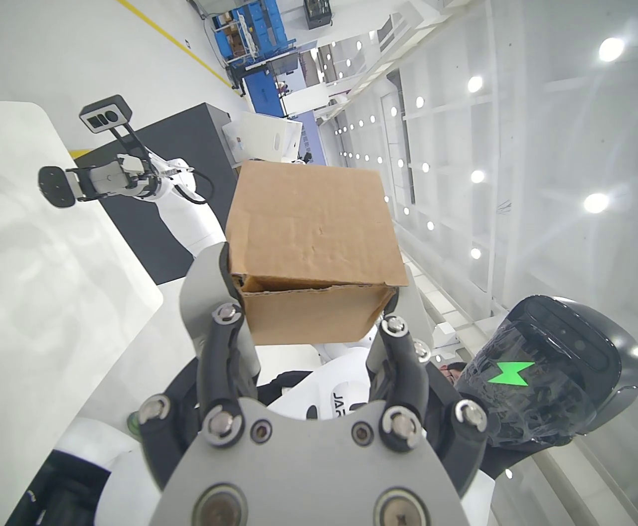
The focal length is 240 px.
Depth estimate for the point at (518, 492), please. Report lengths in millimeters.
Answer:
The distance from the camera to the point at (518, 492) is 3441 mm.
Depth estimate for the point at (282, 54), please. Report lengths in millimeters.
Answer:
The distance from the camera to the point at (282, 54) is 6100 mm.
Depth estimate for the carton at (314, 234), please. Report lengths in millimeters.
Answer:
The distance from the camera to the carton at (314, 234) is 111 mm.
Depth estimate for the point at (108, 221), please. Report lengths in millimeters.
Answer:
The distance from the camera to the point at (108, 221) is 630 mm.
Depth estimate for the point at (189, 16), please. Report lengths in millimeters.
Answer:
The distance from the camera to the point at (189, 16) is 3883 mm.
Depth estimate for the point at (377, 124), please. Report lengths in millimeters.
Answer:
The distance from the camera to the point at (377, 124) is 7864 mm.
